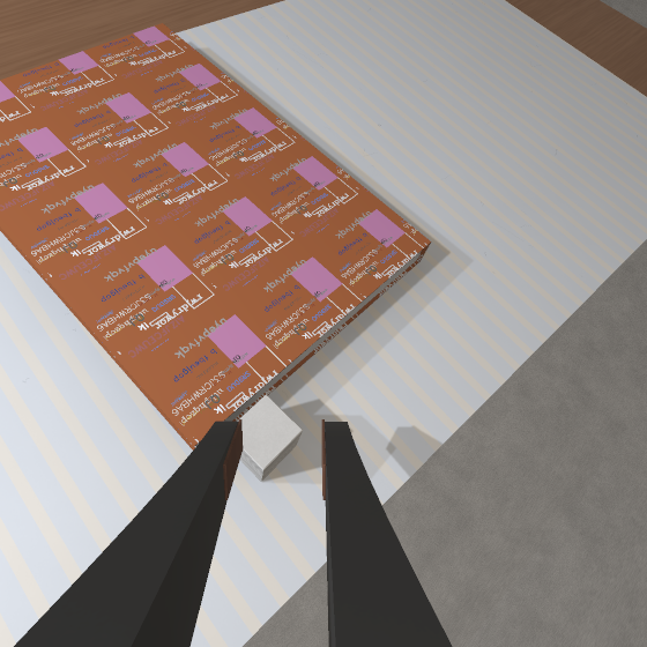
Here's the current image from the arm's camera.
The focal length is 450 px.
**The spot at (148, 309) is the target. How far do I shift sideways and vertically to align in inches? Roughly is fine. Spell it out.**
left: three inches, up: one inch

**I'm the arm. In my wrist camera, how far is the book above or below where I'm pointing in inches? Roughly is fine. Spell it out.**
up: two inches

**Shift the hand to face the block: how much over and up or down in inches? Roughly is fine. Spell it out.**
left: zero inches, down: one inch

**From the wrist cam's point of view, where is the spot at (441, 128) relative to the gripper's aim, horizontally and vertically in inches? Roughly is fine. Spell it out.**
right: four inches, up: five inches

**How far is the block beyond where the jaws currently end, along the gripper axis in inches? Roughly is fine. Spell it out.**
two inches

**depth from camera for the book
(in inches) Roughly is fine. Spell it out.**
ten inches

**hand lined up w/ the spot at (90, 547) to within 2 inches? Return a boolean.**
false

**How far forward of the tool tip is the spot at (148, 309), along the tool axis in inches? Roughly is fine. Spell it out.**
three inches

